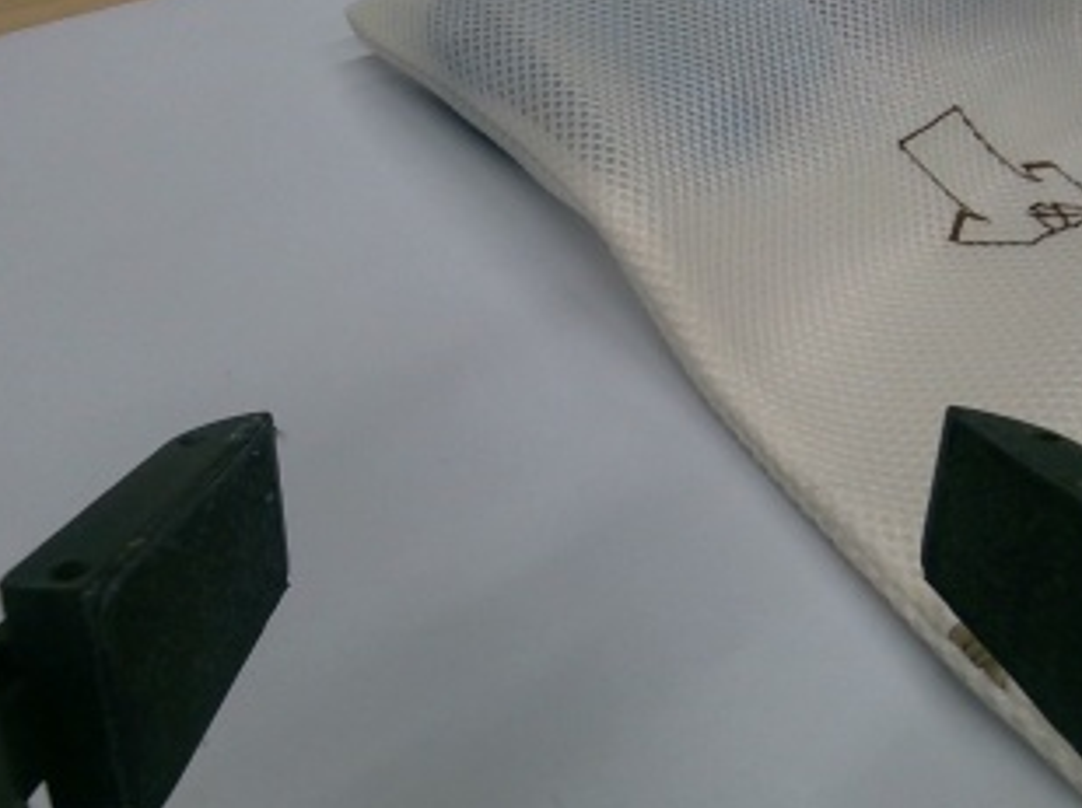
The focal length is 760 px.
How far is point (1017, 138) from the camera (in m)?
0.278
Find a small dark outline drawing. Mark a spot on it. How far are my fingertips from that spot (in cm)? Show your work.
Where the fingertips would meet: at (590, 453), depth: about 11.4 cm
Small dark outline drawing: at (1059, 218), depth: about 25.0 cm
Ahead = object depth - fingertip depth = 25.0 - 11.4 = 13.6 cm
Right of the fingertips: about 16.8 cm
Down from the fingertips: about -6.9 cm
Straight-line distance = sqrt(ahead^2 + right^2 + down^2) = sqrt(13.6^2 + 16.8^2 + (-6.9)^2) = 22.7 cm
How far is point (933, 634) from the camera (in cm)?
16.5
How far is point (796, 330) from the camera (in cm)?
21.4
